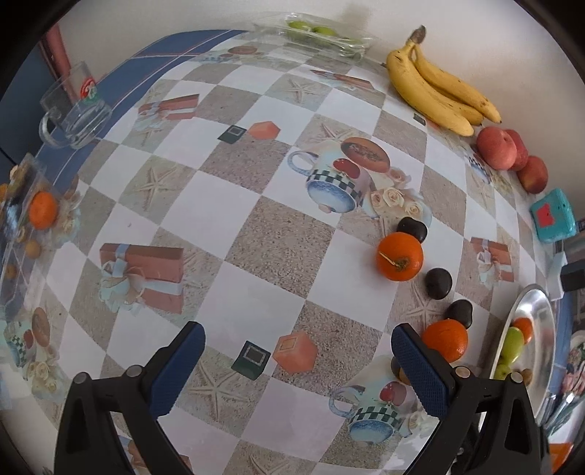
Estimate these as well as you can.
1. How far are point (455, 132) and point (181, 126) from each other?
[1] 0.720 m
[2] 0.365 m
2
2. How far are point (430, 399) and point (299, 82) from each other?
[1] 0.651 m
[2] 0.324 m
2
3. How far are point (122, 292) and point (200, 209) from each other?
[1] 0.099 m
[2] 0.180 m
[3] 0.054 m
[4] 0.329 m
1
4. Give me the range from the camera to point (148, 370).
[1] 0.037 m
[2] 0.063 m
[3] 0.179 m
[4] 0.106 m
2
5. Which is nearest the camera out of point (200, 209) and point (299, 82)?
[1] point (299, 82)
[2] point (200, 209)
2
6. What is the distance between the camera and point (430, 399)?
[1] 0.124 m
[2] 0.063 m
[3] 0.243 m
2
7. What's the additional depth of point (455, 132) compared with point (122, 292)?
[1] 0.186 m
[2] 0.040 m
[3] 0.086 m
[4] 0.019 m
3
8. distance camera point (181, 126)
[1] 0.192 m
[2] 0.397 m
1
